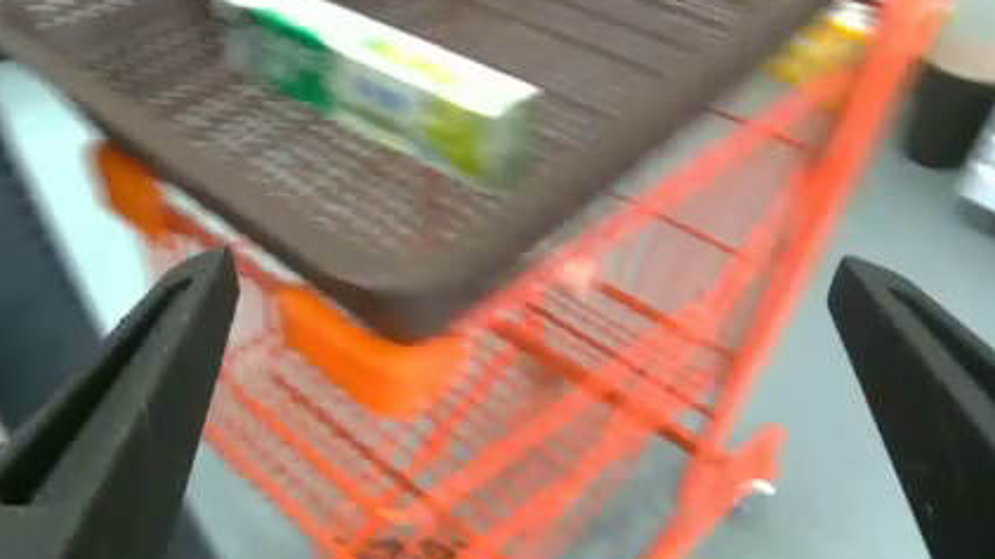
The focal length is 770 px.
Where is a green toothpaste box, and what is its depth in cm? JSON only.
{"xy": [418, 97], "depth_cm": 39.9}
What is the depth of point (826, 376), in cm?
129.2
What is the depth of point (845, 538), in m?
1.093
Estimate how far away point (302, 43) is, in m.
0.429
